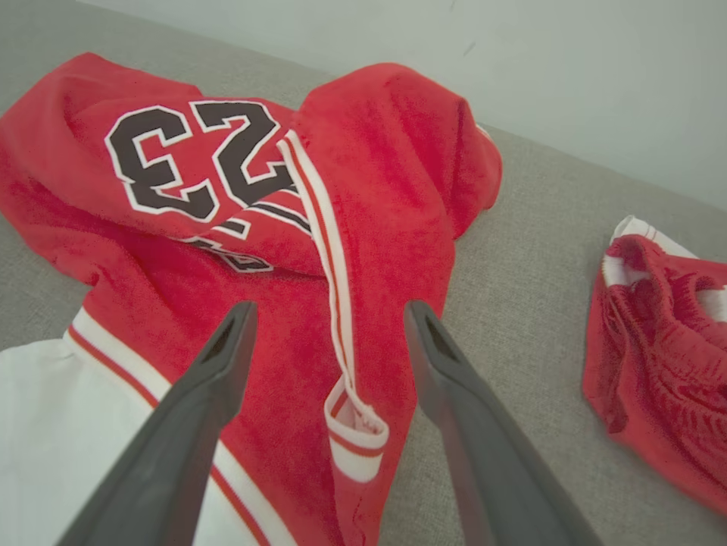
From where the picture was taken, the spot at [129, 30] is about 0.34 m away.
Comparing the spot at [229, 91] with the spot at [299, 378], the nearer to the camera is the spot at [299, 378].
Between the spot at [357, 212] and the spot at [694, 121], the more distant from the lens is the spot at [694, 121].
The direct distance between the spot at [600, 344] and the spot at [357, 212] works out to 0.14 m.
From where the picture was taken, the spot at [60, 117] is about 0.18 m away.
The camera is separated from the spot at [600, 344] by 0.20 m.
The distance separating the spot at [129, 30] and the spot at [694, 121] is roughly 0.58 m.
